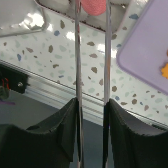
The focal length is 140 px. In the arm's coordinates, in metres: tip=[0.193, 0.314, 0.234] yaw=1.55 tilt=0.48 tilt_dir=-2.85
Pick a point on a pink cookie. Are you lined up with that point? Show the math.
Pink cookie: pixel (94, 7)
Going straight down, the gripper lands at: (107, 55)
Gap right in the picture ≈ -0.011 m
Gap up in the picture ≈ 0.096 m
Picture right, in the arm's axes = (cos(yaw), sin(yaw)) = (cos(1.55), sin(1.55)) = (0.021, 1.000)
Picture up, in the arm's axes = (-sin(yaw), cos(yaw)) = (-1.000, 0.021)
Move = gap right × picture right + gap up × picture up = -0.011 × (0.021, 1.000) + 0.096 × (-1.000, 0.021) = (-0.096, -0.009) m
Goal = tip + move = (0.193, 0.314) + (-0.096, -0.009) = (0.097, 0.305) m
Distance to move = √((-0.096)² + (-0.009)²) = 0.096 m
Lined up (within 0.02 m)? 0.096 ≥ 0.02, so no
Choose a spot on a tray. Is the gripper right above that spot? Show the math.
Tray: pixel (155, 29)
Going straight down, the gripper lands at: (107, 55)
Gap right in the picture ≈ 0.105 m
Gap up in the picture ≈ 0.062 m
Picture right, in the arm's axes = (cos(yaw), sin(yaw)) = (cos(1.55), sin(1.55)) = (0.021, 1.000)
Picture up, in the arm's axes = (-sin(yaw), cos(yaw)) = (-1.000, 0.021)
Move = gap right × picture right + gap up × picture up = 0.105 × (0.021, 1.000) + 0.062 × (-1.000, 0.021) = (-0.060, 0.106) m
Goal = tip + move = (0.193, 0.314) + (-0.060, 0.106) = (0.133, 0.420) m
Distance to move = √((-0.060)² + 0.106²) = 0.122 m
Lined up (within 0.02 m)? 0.122 ≥ 0.02, so no
